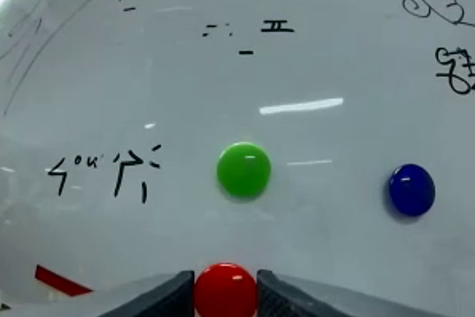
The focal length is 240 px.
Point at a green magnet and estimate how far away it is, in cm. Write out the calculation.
Location: (246, 168)
Endpoints: (243, 142), (243, 198)
Span in the image = 198 − 142 = 56 px
Physical span ≈ 3.0 cm
Depth = focal length × physical span ÷ span in the image = 240 × 3.0 ÷ 56 = 12.9 cm
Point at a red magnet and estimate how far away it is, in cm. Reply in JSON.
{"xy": [223, 290], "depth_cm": 10.4}
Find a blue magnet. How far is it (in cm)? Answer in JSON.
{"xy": [412, 188], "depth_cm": 11.2}
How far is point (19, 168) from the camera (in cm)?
16.0
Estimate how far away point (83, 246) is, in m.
0.13
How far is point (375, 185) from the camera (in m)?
0.12
